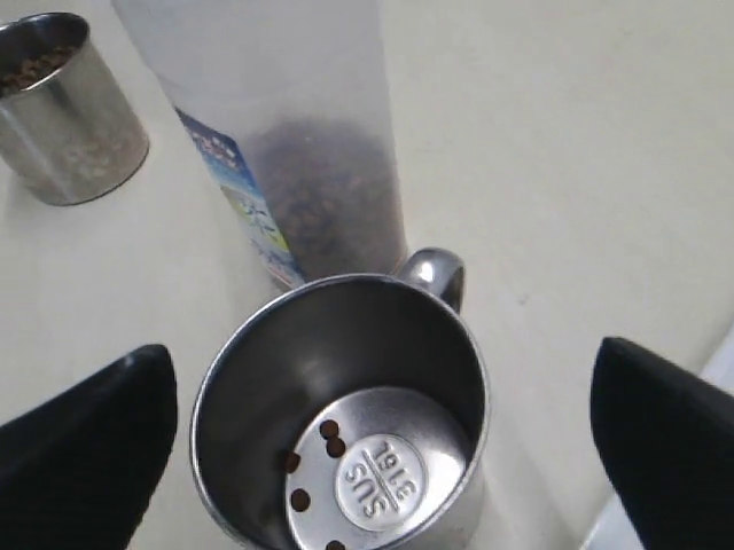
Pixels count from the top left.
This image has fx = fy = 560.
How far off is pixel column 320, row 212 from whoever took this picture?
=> about 20.9 centimeters
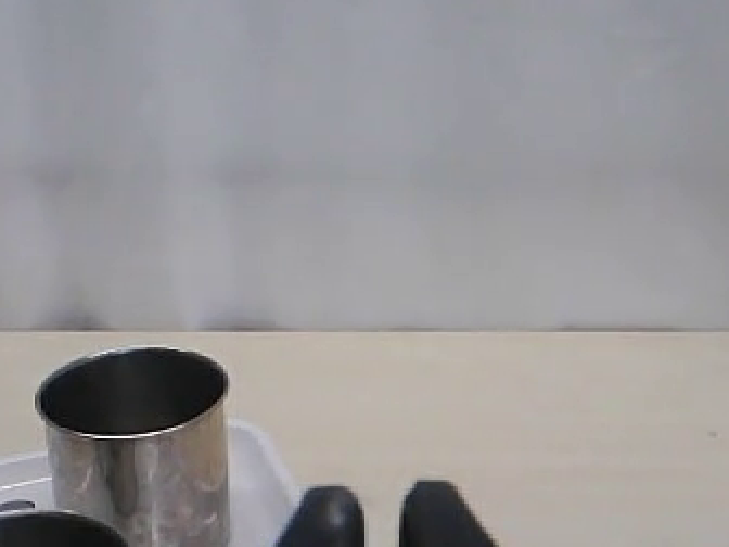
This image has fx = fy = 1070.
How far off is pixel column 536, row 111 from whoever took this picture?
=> about 65.9 centimeters
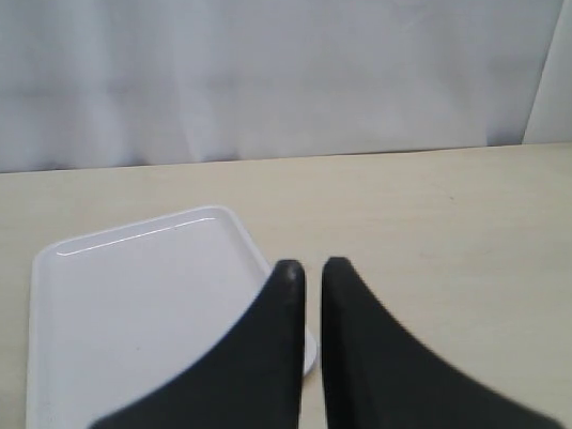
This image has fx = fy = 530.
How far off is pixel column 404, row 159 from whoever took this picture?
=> about 69.0 centimeters
